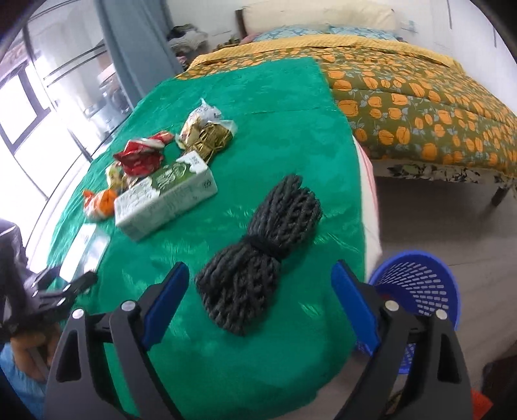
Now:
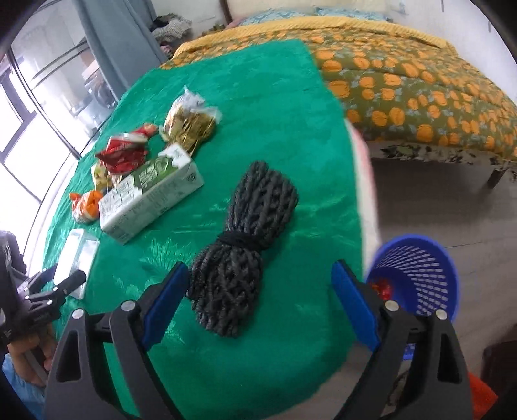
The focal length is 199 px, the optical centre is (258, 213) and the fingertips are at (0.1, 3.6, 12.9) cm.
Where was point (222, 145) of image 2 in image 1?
[236, 156]
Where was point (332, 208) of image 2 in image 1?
[336, 217]
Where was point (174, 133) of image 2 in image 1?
[191, 142]
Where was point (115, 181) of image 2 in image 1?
[130, 182]
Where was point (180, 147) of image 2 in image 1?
[197, 155]
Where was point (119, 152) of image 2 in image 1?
[136, 155]
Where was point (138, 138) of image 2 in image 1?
[156, 143]
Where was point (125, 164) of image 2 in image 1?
[141, 167]
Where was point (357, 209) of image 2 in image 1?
[361, 219]
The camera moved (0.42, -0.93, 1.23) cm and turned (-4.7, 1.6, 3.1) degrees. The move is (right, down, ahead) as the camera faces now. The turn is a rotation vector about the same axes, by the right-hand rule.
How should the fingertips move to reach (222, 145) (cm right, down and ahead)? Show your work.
Match in image 1: (236, 156)
Lens distortion: small
Without the rotation = (236, 156) rotated by (4.7, -1.6, -3.1) degrees = (226, 139)
Disparity in y = 139 - 145 = -6 px, too small to triangulate
Depth ≈ 23.8 cm
Right of the camera ≈ -4.5 cm
Down from the camera ≈ -8.5 cm
From the fingertips = (right, down, depth) - fingertips = (-4.5, -8.5, 23.8) - (0.1, 3.6, 12.9) = (-4.6, -12.1, 10.9) cm
Between the fingers? no
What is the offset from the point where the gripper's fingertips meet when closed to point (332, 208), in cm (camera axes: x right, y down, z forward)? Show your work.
Match in image 1: (336, 217)
Lens distortion: small
Without the rotation = (336, 217) rotated by (4.7, -1.6, -3.1) degrees = (330, 197)
Disparity in y = 197 - 208 = -11 px
Pixels from centre = 197 - 213 = -16 px
Depth = (focal length * move down - pixels from centre * move ahead) / disparity = (199 * (-0.93) - (-16) * 1.23) / (-11) = (-185.07 - (-19.68)) / (-11) = -165.39 / (-11) = 15.0 cm
Right of the camera ≈ 5.8 cm
Down from the camera ≈ -0.4 cm
From the fingertips = (right, down, depth) - fingertips = (5.8, -0.4, 15.0) - (0.1, 3.6, 12.9) = (5.7, -4.0, 2.1) cm
Between the fingers? no
